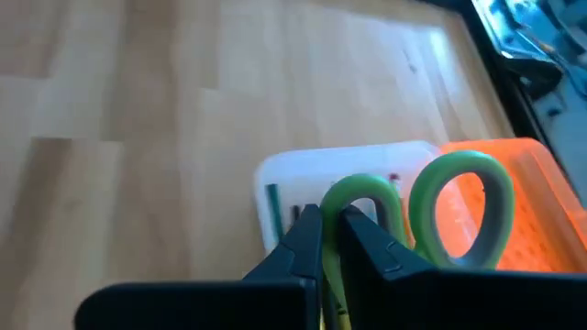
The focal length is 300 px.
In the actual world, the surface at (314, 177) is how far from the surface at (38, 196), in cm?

14.7 centimeters or so.

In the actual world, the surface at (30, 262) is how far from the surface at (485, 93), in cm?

39.7 centimeters or so.

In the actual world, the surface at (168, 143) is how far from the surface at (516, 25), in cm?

41.7 centimeters or so.

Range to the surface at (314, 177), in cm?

The surface at (314, 177) sits about 18.4 centimeters away.

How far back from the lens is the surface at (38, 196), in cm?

Roughly 15.1 centimeters.

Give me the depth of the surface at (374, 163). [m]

Close to 0.201 meters.

